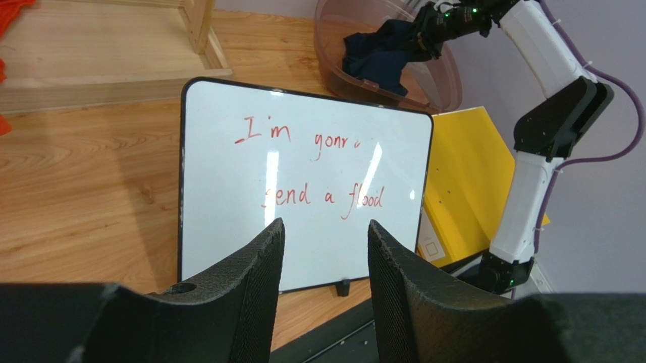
Determine whether the spot at pixel (137,162) is positioned at a distance of less than 800 millimetres from the camera. True or false? Answer: True.
So how far is the spot at pixel (621,181) from the spot at pixel (137,162)? A rough figure will do. Answer: 939 millimetres.
Which sits in front relative to the camera, the spot at pixel (621,181) or the spot at pixel (315,153)? Answer: The spot at pixel (315,153).
Distance of the spot at pixel (286,342) from the lens? A rough figure will do. Answer: 496 millimetres.
Give an estimate of the distance between the spot at pixel (286,342) and the spot at pixel (290,118). A rough figure will do. Answer: 334 millimetres.
Order the spot at pixel (238,33) and the spot at pixel (227,85) by distance to the camera: which is closest? Answer: The spot at pixel (227,85).
what depth is the spot at pixel (290,118) at
A rough figure will do. Answer: 454 millimetres.
